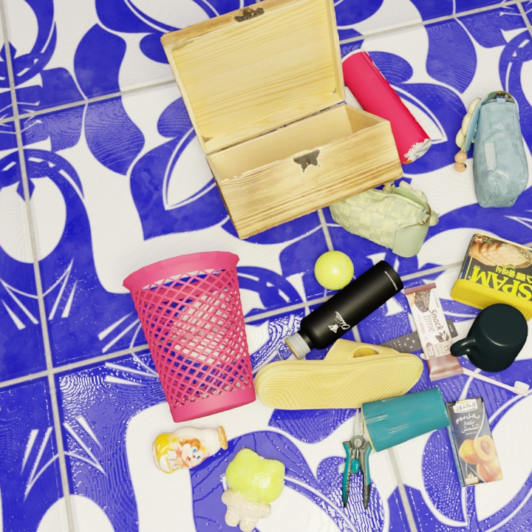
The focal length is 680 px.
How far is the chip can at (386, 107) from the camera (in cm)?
123.6
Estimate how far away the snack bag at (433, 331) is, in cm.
110.3
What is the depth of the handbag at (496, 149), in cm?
117.8
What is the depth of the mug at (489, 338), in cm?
106.6
